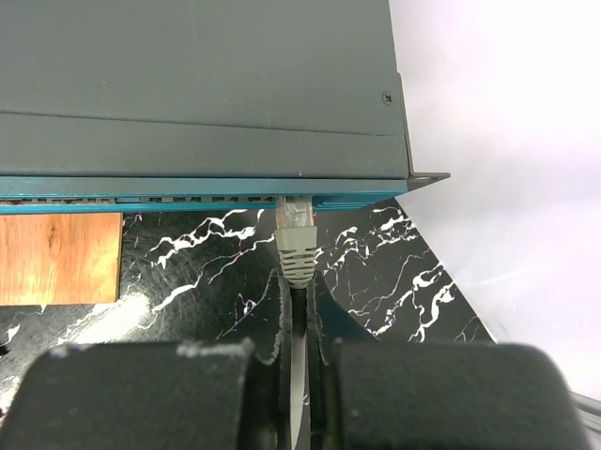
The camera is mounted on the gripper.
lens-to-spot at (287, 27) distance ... 129 millimeters
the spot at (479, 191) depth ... 362 millimeters
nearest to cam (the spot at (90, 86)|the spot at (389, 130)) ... The spot at (90, 86)
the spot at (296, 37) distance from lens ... 130 millimeters
